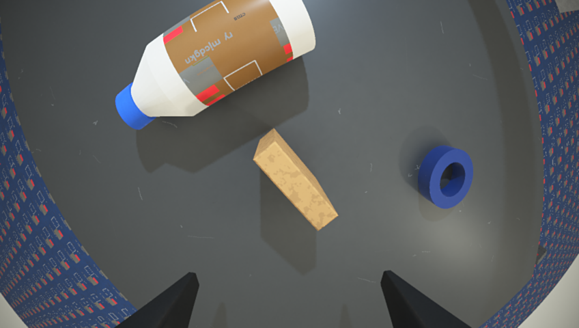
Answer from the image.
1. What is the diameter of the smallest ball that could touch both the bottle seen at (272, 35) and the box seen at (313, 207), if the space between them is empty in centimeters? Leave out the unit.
3.5
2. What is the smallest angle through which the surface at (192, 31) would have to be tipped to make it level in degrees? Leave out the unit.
17
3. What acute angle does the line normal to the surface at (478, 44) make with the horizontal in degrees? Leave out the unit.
90
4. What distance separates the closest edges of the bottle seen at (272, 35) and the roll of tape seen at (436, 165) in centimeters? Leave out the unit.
13.2
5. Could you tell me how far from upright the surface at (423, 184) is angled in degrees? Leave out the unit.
0
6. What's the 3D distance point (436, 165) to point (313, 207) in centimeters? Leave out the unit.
12.4
